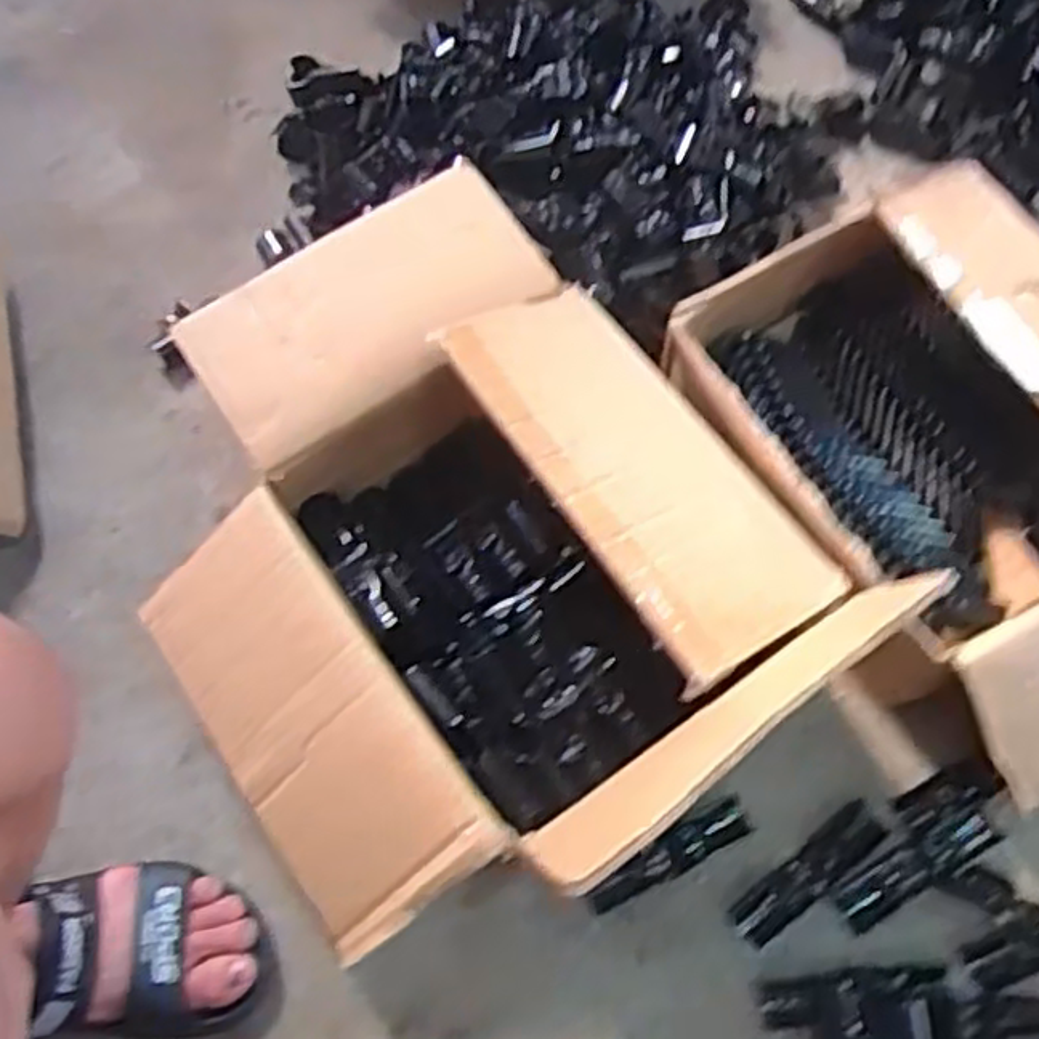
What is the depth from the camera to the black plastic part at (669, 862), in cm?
75.1
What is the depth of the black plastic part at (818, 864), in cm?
74.9
